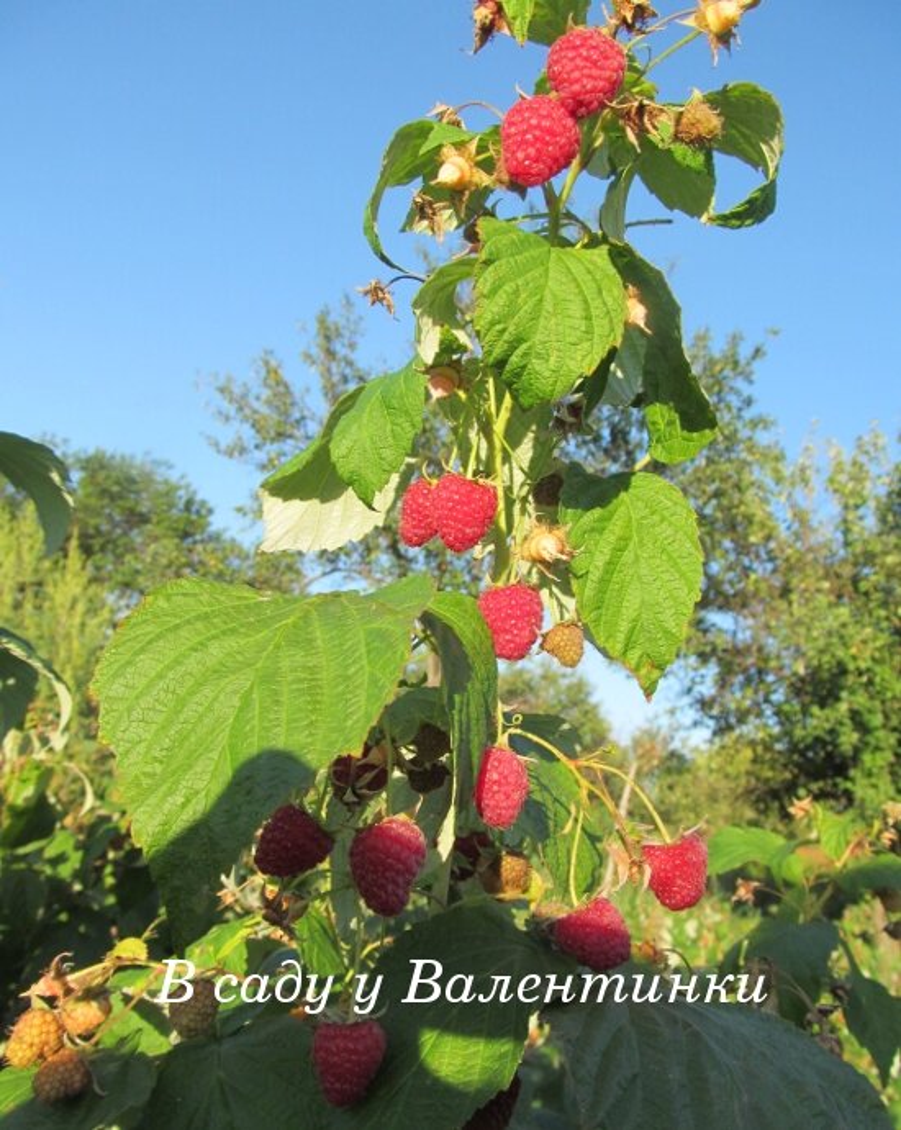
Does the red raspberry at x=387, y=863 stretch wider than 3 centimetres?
no
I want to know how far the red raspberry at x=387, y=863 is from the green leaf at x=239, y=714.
7.0 centimetres
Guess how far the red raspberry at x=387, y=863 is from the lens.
38.2 centimetres
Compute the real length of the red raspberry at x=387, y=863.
2.5 centimetres
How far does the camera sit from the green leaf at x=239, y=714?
33.5 centimetres
